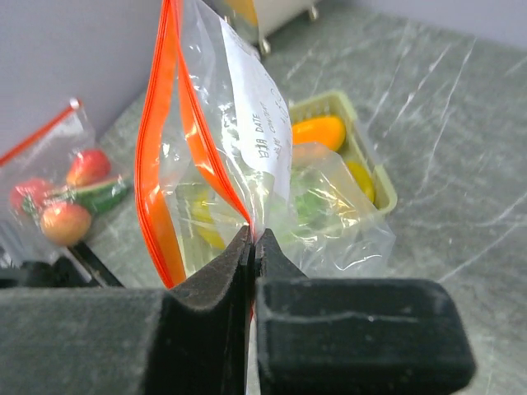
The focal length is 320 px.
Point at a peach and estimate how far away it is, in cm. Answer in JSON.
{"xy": [64, 221], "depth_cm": 53.7}
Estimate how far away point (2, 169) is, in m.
0.600
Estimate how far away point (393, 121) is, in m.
0.534
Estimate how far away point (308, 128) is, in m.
0.499
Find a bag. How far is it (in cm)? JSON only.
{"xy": [61, 181], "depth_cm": 57.7}
